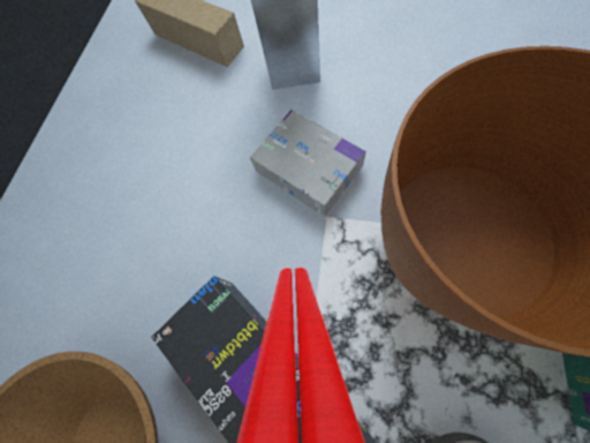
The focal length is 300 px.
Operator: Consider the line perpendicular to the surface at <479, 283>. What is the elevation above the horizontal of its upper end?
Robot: 90 deg
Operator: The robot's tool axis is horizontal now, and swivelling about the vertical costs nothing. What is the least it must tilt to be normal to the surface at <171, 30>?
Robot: 0 deg
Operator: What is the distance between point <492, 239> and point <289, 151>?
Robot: 6.6 inches
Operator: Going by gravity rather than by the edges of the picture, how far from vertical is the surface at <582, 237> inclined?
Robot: 11 deg
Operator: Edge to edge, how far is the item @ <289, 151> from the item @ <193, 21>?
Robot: 4.1 inches
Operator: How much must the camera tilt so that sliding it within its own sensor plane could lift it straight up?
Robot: 70 deg
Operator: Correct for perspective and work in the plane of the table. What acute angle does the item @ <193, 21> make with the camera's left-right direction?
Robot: 33 deg
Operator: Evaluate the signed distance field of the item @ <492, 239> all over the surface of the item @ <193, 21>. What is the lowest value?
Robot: 8.1 inches
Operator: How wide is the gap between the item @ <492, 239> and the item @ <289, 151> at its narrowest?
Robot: 1.2 inches
